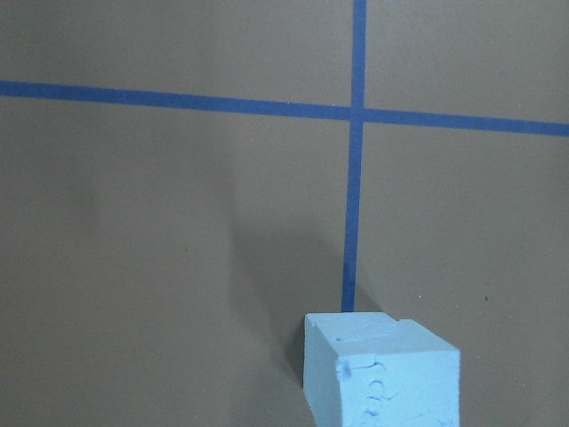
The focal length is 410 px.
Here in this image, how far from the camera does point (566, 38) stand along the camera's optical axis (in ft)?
1.061

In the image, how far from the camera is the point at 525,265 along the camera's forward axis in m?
0.329

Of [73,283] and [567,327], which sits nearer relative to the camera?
[73,283]

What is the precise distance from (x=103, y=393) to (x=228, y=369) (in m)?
0.088

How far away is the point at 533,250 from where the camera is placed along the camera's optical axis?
0.329 meters

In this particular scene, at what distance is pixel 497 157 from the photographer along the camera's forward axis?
321mm

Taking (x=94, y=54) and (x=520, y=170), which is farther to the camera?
(x=520, y=170)

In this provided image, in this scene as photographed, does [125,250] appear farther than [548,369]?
No

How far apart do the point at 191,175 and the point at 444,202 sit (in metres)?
0.191

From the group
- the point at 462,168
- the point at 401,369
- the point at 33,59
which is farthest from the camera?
the point at 462,168

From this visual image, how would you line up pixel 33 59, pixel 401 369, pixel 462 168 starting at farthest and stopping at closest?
pixel 462 168
pixel 33 59
pixel 401 369

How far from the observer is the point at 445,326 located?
0.322 meters

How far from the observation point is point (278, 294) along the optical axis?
304mm

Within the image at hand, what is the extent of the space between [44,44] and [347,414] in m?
0.294

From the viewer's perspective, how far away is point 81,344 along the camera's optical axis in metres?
0.288

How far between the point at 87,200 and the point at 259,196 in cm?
11.8

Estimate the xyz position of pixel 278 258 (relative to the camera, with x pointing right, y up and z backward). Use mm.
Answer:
(-4, -32, -303)

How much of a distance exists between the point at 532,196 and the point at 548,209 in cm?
1.7

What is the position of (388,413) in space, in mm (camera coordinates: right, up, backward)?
(49, -93, -193)

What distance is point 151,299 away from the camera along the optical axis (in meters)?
0.293

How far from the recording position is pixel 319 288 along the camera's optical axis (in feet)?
1.011

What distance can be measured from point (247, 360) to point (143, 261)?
105mm

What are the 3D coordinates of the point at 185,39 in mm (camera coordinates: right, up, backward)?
(-69, 122, -287)
